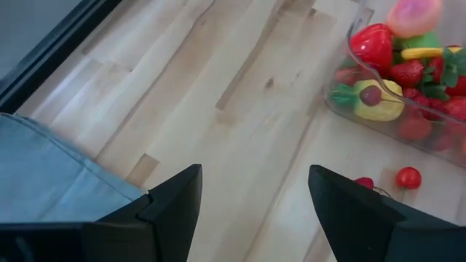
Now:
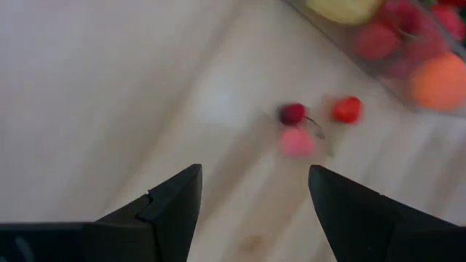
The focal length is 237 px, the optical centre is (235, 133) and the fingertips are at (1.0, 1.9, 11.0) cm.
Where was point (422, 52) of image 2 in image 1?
[456, 129]
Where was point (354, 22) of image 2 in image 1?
[393, 119]
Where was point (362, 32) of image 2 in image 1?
[401, 124]
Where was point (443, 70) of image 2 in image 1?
out of view
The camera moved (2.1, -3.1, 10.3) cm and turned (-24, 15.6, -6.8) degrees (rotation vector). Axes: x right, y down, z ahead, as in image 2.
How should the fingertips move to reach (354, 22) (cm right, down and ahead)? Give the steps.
In image 1: (393, 119)
Lens distortion: small
With the camera's turn undone = (393, 119) rotated by (24, -15.6, 6.8) degrees = (328, 35)
Parallax in x = 328 - 354 = -26 px
Pixels from centre = 328 - 235 = 93 px
Depth = (focal length × move right - pixels from centre × move ahead) / parallax = (237 × 2.1 - 93 × 10.3) / (-26) = (497.7 - 957.9) / (-26) = -460.2 / (-26) = 17.7 cm
Right of the camera ≈ 9.0 cm
Down from the camera ≈ -8.4 cm
Offset = (right, down, depth) - fingertips = (9.0, -8.4, 17.7) - (1.0, 1.9, 11.0) = (8.0, -10.3, 6.7) cm
Between the fingers? no
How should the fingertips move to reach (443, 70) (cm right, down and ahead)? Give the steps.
In image 1: out of view, so can't triangulate
Estimated depth ≈ 20.2 cm
Right of the camera ≈ 18.1 cm
Down from the camera ≈ -5.5 cm
Offset = (right, down, depth) - fingertips = (18.1, -5.5, 20.2) - (1.0, 1.9, 11.0) = (17.1, -7.4, 9.2) cm
Between the fingers? no
